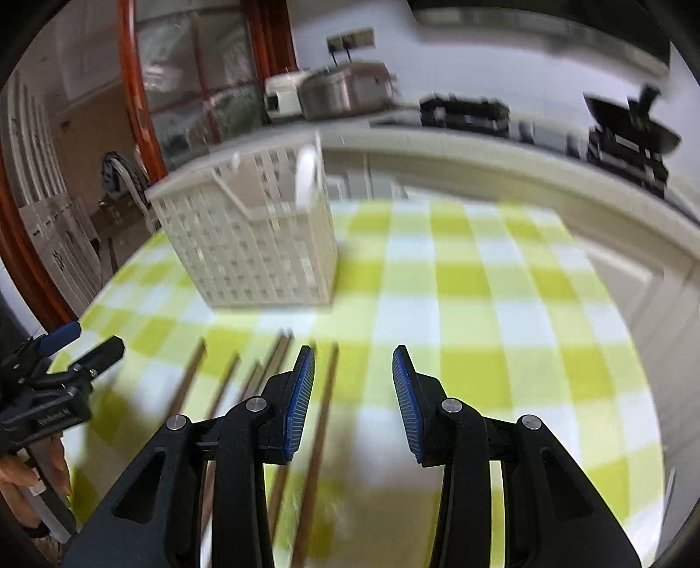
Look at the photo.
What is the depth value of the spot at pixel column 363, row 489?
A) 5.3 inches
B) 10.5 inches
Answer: A
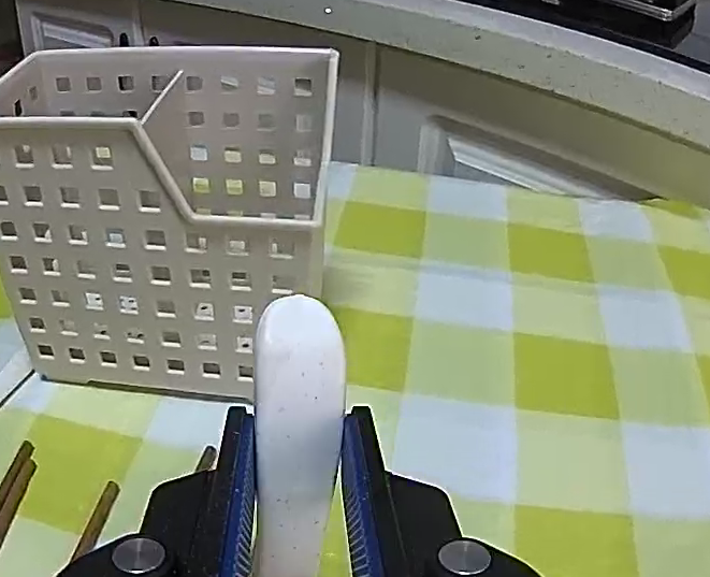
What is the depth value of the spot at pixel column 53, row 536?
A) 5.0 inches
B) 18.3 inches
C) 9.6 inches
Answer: C
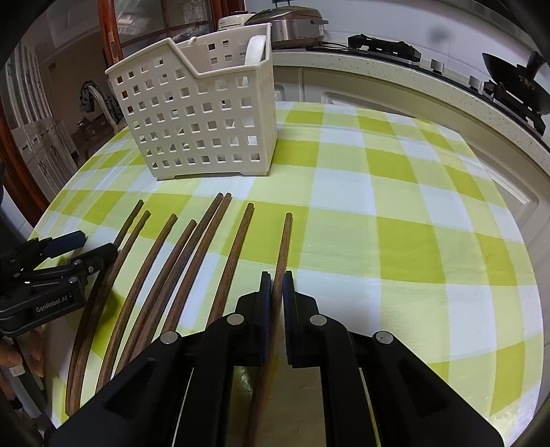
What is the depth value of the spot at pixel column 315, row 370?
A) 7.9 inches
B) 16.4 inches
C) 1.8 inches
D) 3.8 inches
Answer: D
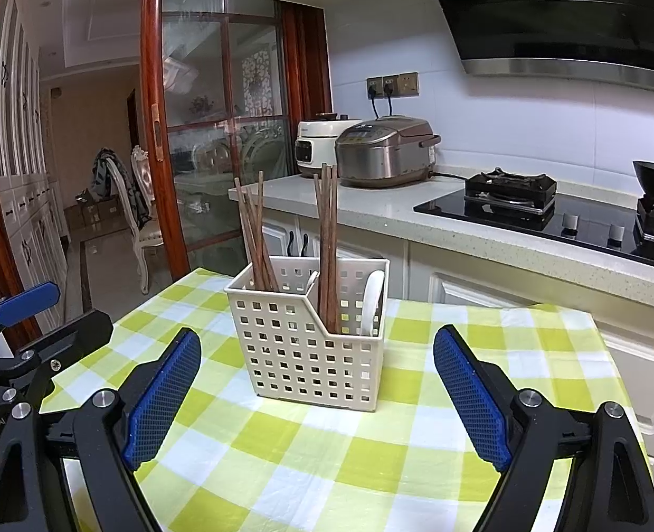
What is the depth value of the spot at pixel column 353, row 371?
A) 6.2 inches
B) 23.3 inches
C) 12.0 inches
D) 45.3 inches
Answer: C
